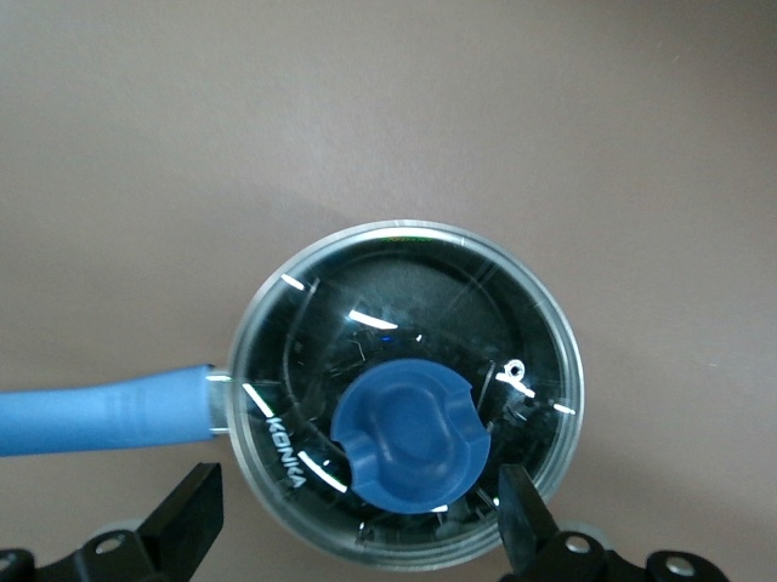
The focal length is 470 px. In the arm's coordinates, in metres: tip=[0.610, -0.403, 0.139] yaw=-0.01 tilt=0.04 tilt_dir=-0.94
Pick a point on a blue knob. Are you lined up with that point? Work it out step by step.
Blue knob: pixel (408, 429)
Going straight down, the gripper lands at: (365, 444)
Gap right in the image ≈ 0.017 m
Gap up in the image ≈ 0.004 m
Image right, in the arm's axes = (cos(yaw), sin(yaw)) = (cos(-0.01), sin(-0.01)) = (1.000, -0.010)
Image up, in the arm's axes = (-sin(yaw), cos(yaw)) = (0.010, 1.000)
Move = gap right × image right + gap up × image up = 0.017 × (1.000, -0.010) + 0.004 × (0.010, 1.000) = (0.017, 0.004) m
New position = tip + move = (0.610, -0.403) + (0.017, 0.004) = (0.627, -0.399) m
Distance to move = √(0.017² + 0.004²) = 0.017 m
Lined up (within 0.02 m)? 0.017 < 0.02, so yes
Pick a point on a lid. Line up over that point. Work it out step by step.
Lid: pixel (438, 312)
Going straight down, the gripper lands at: (365, 444)
Gap right in the image ≈ 0.042 m
Gap up in the image ≈ 0.037 m
Image right, in the arm's axes = (cos(yaw), sin(yaw)) = (cos(-0.01), sin(-0.01)) = (1.000, -0.010)
Image up, in the arm's axes = (-sin(yaw), cos(yaw)) = (0.010, 1.000)
Move = gap right × image right + gap up × image up = 0.042 × (1.000, -0.010) + 0.037 × (0.010, 1.000) = (0.042, 0.037) m
New position = tip + move = (0.610, -0.403) + (0.042, 0.037) = (0.652, -0.366) m
Distance to move = √(0.042² + 0.037²) = 0.056 m
Lined up before the move (within 0.02 m)? 0.056 ≥ 0.02, so no
